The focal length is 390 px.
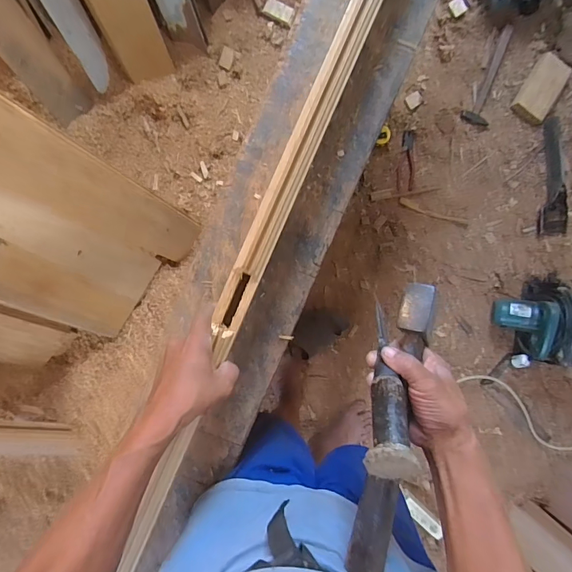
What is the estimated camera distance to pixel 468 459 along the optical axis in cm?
40.9

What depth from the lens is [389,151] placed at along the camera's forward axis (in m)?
1.16

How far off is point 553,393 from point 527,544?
1.480 ft

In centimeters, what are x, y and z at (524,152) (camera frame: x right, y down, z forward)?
(69.7, -39.1, 115.0)

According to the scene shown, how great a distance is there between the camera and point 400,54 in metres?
0.57

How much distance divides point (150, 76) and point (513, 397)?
134.1 cm

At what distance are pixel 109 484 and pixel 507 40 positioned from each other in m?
1.39

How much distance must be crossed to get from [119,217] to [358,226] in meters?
0.72

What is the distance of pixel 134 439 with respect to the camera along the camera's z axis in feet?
1.26

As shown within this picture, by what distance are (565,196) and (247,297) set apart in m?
1.13

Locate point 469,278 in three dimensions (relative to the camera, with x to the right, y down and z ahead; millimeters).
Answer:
(555, -23, 1189)

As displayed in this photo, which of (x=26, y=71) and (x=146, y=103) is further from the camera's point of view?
(x=146, y=103)

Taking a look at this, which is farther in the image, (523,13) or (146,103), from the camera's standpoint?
(523,13)

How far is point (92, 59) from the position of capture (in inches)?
34.33

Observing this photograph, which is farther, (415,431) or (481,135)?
(481,135)

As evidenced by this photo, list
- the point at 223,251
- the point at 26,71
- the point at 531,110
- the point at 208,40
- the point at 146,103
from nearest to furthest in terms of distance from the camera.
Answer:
the point at 223,251 → the point at 26,71 → the point at 146,103 → the point at 208,40 → the point at 531,110

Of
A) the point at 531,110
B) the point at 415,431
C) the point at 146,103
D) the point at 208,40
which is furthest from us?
the point at 531,110

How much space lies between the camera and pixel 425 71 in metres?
1.14

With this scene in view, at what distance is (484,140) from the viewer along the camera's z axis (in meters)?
1.16

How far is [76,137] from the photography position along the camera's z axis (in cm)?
85.9

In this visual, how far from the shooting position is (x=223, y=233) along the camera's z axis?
58.0 centimetres

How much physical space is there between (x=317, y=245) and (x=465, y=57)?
3.105 ft

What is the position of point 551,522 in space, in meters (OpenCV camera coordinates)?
(0.803, 0.716, 1.191)
